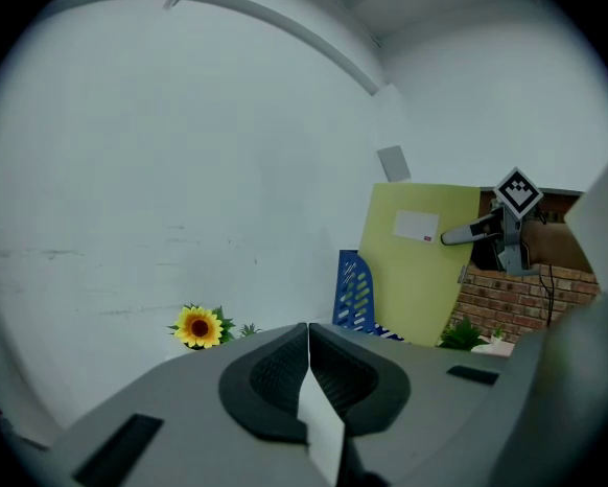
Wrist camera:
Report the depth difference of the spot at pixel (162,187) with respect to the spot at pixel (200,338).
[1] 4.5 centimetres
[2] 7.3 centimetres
1
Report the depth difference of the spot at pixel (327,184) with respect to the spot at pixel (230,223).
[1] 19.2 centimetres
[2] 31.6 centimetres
1
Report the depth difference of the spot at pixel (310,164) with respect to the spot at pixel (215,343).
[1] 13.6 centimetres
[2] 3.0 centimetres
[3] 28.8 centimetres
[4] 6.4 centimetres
3
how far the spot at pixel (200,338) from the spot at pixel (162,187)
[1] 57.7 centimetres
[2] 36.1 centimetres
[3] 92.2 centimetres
2
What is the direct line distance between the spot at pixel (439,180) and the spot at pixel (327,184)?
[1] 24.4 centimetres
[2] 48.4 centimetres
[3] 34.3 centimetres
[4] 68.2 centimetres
4
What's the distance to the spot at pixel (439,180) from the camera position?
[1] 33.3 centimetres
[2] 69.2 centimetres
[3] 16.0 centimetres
2
